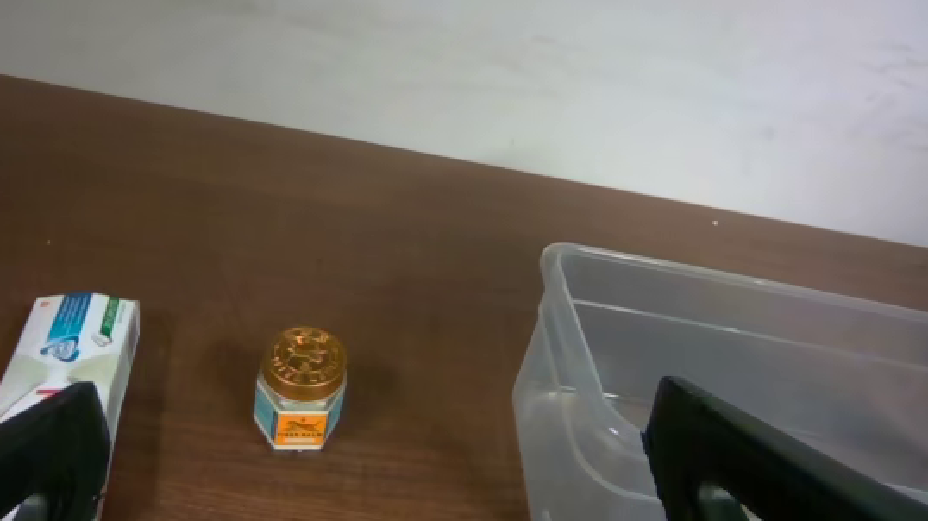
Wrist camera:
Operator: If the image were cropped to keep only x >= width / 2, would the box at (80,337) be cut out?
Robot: yes
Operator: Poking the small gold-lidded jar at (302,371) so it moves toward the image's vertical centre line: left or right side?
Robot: left
